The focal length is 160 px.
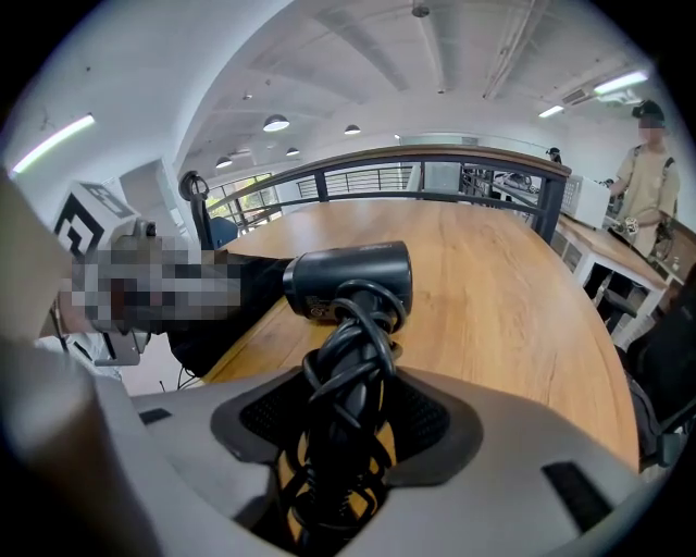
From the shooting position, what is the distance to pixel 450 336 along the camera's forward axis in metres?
0.141

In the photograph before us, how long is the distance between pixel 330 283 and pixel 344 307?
26 millimetres

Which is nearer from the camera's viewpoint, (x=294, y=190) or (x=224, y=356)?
(x=224, y=356)

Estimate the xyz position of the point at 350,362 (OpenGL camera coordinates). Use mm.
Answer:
(1, -49, -95)

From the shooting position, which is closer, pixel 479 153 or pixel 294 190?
pixel 479 153

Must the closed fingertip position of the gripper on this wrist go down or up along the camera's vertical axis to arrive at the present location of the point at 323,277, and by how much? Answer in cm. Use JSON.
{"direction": "up", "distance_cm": 5.7}

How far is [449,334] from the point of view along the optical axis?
0.469ft

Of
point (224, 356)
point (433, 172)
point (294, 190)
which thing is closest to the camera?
point (224, 356)

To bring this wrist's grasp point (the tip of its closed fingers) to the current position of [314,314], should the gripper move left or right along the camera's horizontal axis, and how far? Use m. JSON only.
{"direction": "left", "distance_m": 0.023}

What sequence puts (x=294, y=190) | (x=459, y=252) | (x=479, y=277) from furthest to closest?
(x=294, y=190), (x=459, y=252), (x=479, y=277)

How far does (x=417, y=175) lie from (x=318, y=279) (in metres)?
5.591

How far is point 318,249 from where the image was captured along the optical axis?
0.341 metres

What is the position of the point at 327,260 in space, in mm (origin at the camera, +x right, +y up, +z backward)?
(-18, 19, -136)

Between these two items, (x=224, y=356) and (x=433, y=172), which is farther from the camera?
(x=433, y=172)

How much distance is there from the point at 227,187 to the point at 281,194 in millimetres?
1977

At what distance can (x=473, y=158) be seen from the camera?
0.485m

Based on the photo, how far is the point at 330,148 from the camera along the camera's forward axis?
477.4cm

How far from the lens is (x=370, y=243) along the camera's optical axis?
0.330 metres

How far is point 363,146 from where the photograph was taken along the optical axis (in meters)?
4.492

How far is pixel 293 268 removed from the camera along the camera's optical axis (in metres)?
0.140

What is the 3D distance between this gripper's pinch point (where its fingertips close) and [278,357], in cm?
8.1

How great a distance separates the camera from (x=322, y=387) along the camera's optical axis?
0.274 ft

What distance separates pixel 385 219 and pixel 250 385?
0.474 meters

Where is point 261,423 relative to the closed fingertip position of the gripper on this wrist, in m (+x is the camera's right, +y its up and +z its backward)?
(-0.034, -0.014, 0.049)

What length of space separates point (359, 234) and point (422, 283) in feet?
0.711

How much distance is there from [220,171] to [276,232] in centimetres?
566.5

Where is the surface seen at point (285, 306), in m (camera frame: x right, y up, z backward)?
(-0.086, -0.032, -0.213)
